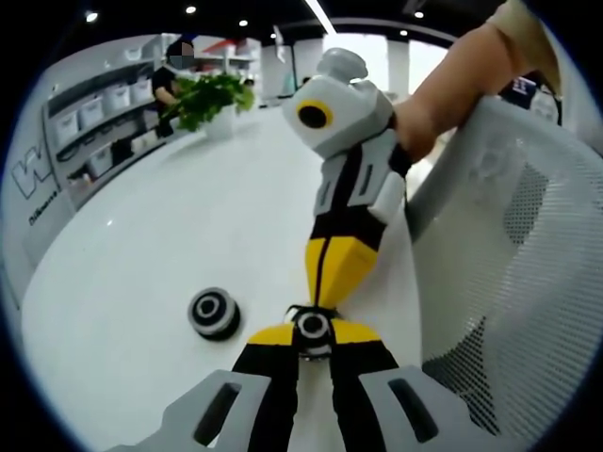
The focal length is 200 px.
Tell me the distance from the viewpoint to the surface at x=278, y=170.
It's about 35.7 cm away.
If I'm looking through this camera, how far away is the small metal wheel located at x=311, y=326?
Depth: 12.1 cm.
